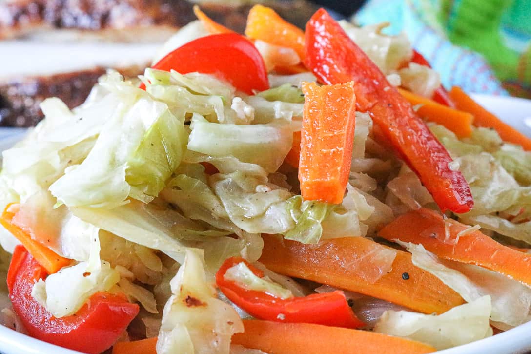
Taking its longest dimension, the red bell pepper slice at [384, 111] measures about 7.9 centimetres.
